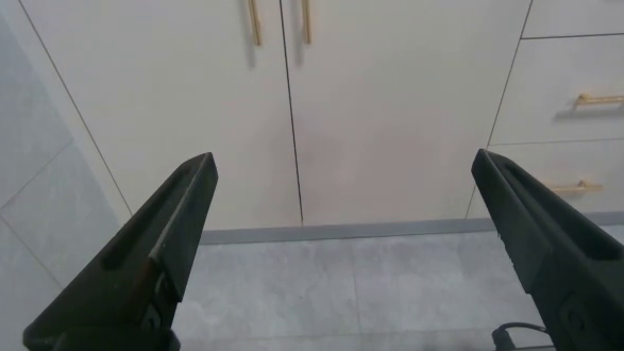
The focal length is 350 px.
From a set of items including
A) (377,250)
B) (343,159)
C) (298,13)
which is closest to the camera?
(298,13)

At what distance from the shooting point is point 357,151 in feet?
2.439

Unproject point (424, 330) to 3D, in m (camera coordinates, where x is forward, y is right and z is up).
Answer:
(0.792, 0.261, -0.359)

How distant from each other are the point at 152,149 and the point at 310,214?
0.387 meters

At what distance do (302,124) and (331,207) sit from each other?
9.65 inches

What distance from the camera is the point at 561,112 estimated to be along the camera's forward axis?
2.290ft

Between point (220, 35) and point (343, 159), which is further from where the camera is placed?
point (343, 159)

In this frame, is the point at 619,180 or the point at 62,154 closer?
the point at 62,154

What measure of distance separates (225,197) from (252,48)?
360 mm

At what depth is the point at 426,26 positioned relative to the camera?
58.0cm

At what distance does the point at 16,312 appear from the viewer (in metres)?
0.544

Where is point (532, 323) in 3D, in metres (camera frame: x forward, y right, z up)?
(0.782, 0.511, -0.345)

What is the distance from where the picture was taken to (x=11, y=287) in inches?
21.11

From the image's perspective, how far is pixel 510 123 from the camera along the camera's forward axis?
71.0cm

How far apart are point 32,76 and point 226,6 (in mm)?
360

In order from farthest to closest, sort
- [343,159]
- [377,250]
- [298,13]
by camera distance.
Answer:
[377,250]
[343,159]
[298,13]

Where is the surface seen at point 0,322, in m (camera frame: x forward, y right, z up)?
(0.517, -0.460, -0.218)

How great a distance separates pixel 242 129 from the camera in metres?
0.700

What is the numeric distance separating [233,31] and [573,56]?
61.9cm

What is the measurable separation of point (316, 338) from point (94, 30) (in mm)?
743

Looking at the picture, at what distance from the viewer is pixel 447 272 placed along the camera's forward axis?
891 millimetres

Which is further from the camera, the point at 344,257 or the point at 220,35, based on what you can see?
the point at 344,257

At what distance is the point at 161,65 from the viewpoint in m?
0.611
